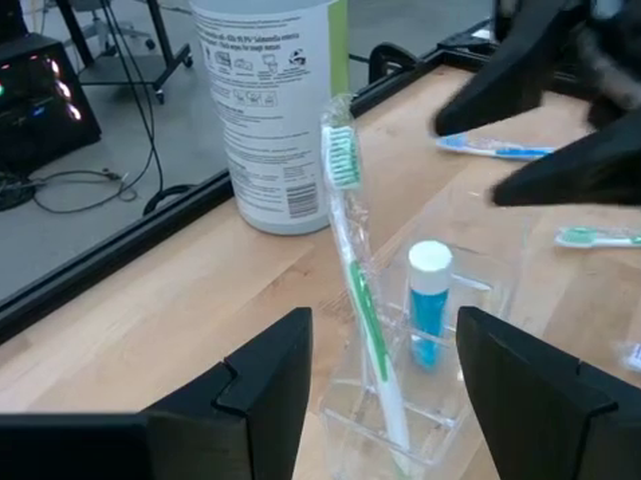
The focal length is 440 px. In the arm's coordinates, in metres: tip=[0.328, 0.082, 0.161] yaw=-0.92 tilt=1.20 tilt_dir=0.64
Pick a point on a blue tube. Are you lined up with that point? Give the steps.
Blue tube: at (425, 298)
Spot straight below the gripper: below the image
Error right in the image ≈ 0.035 m
Error up in the image ≈ 0.090 m
Image right, in the arm's axes = (cos(yaw), sin(yaw)) = (cos(-0.92), sin(-0.92)) = (0.606, -0.796)
Image up, in the arm's axes = (-sin(yaw), cos(yaw)) = (0.796, 0.606)
Move = error right · image right + error up · image up = 0.035 · (0.606, -0.796) + 0.090 · (0.796, 0.606) = (0.093, 0.027) m
Goal = tip + move = (0.328, 0.082) + (0.093, 0.027) = (0.421, 0.109) m
Length of the move = √(0.093² + 0.027²) = 0.097 m
Lined up (within 0.02 m)? 0.097 ≥ 0.02, so no
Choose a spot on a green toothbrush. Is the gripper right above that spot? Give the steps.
Green toothbrush: at (353, 255)
Spot straight below the gripper: below the image
Error right in the image ≈ -0.005 m
Error up in the image ≈ 0.084 m
Image right, in the arm's axes = (cos(yaw), sin(yaw)) = (cos(-0.92), sin(-0.92)) = (0.606, -0.796)
Image up, in the arm's axes = (-sin(yaw), cos(yaw)) = (0.796, 0.606)
Move = error right · image right + error up · image up = -0.005 · (0.606, -0.796) + 0.084 · (0.796, 0.606) = (0.064, 0.055) m
Goal = tip + move = (0.328, 0.082) + (0.064, 0.055) = (0.392, 0.137) m
Length of the move = √(0.064² + 0.055²) = 0.084 m
Lined up (within 0.02 m)? 0.084 ≥ 0.02, so no
